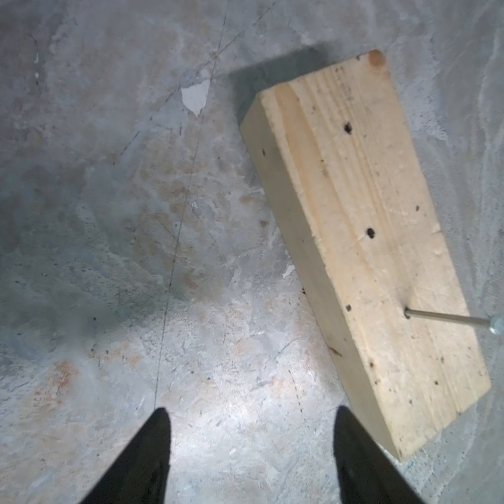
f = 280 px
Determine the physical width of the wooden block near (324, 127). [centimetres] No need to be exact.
8 cm
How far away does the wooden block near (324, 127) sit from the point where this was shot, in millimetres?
144 mm
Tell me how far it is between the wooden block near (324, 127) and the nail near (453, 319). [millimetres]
105 mm
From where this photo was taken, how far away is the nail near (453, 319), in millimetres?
129 mm
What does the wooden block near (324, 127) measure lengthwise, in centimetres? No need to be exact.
20 cm
